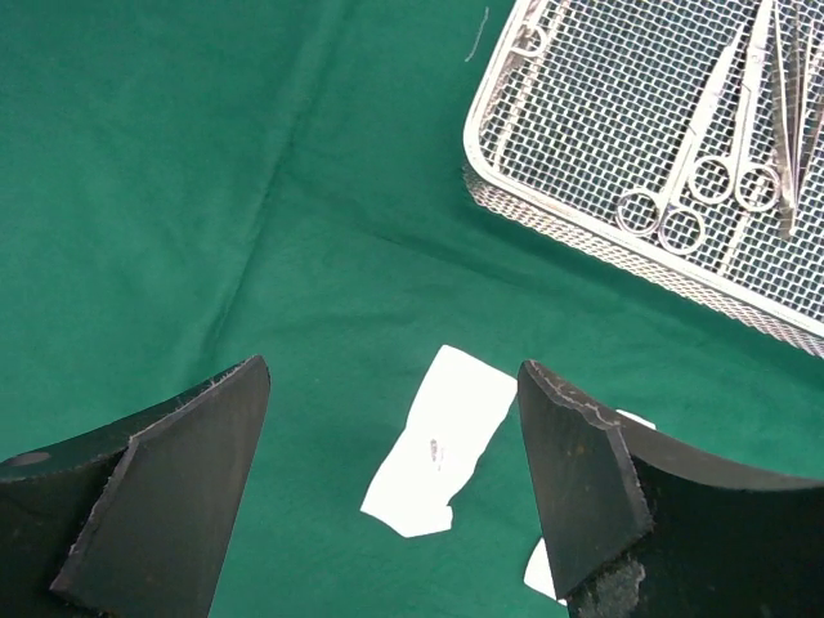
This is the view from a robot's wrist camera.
Question: How far left or right of the fingertips is the scissors located at (667,205)? No need to be exact.
Answer: Right 15 centimeters.

